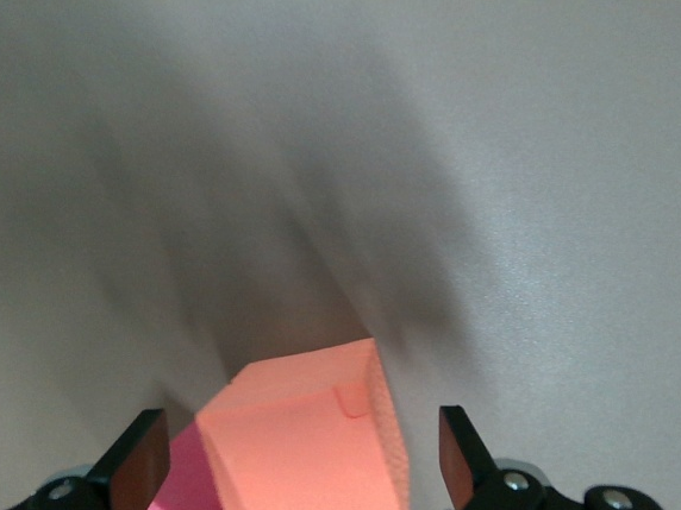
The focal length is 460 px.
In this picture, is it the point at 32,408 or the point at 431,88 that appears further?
the point at 32,408

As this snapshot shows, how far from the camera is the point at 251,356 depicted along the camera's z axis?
0.696ft

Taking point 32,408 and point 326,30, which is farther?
point 32,408

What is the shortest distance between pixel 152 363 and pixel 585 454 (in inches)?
7.73

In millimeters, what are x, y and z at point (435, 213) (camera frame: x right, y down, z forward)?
(40, -18, 195)

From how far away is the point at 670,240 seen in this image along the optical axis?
18.2cm

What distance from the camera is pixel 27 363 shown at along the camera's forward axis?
230 millimetres

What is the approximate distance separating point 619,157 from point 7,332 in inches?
11.60

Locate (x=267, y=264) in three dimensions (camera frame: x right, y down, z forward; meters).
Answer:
(-0.033, 0.004, 0.208)

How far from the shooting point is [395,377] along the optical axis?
0.666ft

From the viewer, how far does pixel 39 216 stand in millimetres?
223

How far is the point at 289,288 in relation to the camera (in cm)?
20.7

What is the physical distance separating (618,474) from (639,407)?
3.0cm

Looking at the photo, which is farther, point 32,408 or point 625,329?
point 32,408

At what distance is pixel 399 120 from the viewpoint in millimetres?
195

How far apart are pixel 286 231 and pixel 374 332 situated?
5.9 centimetres

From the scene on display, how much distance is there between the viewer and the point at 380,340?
20.3 centimetres

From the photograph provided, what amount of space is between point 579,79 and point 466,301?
10.0cm

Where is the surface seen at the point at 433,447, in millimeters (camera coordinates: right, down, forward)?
(41, 85, 203)

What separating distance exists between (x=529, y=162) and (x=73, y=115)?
8.24 inches

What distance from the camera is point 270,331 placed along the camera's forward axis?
210 mm
